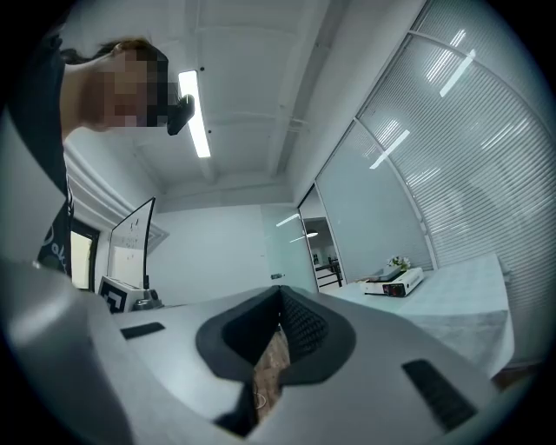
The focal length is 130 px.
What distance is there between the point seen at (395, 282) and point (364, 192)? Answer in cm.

96 centimeters.

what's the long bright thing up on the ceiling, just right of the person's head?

it's a long, narrow ceiling light.

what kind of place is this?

an indoor room, like an office

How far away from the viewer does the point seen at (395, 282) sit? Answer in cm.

53 centimeters.

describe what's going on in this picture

it's a fisheye view of a white room, with dark gripper jaws in the middle at the bottom and something brown between them. a person with a blurred face leans in from the upper left, and there's a screen on the left. on the right, a table with a pale cover stands by a big glass partition.

